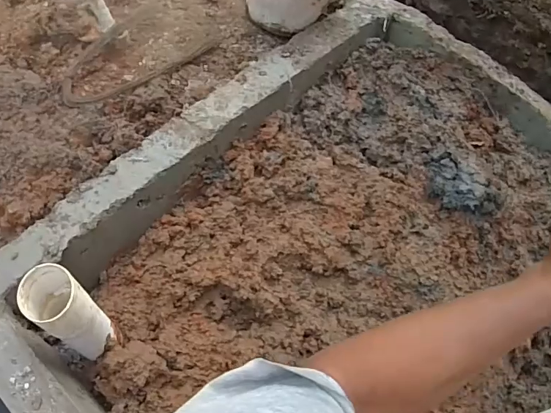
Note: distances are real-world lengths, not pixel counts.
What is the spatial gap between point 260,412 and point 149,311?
68.0cm

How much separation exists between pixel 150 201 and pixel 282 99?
0.408 metres

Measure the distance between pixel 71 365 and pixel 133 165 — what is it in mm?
434

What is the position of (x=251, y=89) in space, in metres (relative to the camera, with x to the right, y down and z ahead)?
(-0.046, -0.265, 1.016)

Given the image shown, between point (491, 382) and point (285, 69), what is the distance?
0.846 meters

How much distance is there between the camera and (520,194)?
3.367 ft

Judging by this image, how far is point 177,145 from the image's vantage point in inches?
35.81

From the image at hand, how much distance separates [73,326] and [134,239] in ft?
1.040

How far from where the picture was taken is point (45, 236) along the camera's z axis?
2.477ft

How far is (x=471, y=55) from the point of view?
47.96 inches

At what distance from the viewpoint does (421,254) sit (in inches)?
36.57

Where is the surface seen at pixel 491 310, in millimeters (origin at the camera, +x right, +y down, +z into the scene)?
(166, 71, 303)

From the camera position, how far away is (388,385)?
0.940 feet

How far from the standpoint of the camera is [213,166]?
39.20 inches

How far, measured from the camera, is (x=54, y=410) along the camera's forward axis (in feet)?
1.987

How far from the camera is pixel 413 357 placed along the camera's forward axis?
11.33 inches

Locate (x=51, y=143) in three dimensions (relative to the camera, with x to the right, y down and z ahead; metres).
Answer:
(-0.453, -0.136, 0.843)

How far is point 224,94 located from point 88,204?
400 millimetres
